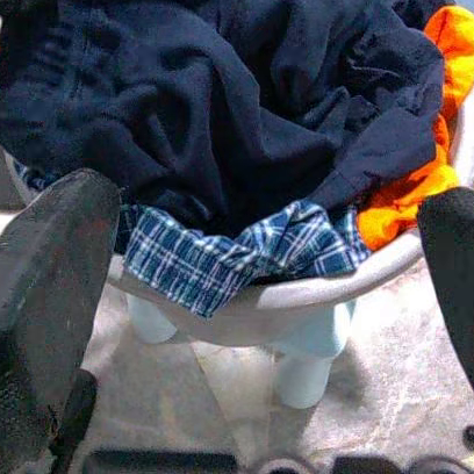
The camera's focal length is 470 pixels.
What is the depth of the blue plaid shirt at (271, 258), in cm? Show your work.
Actual size: about 13.3 cm
Edges: (125, 262), (369, 256)
Apparent size = sqrt((369 - 125)^2 + (262 - 256)^2) = 244 px
Distance from the camera = focal length * actual size / apparent size = 470 * 13.3 / 244 = 25.6 cm
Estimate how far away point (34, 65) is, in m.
0.26
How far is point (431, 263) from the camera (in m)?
0.10
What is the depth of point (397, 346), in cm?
80.2
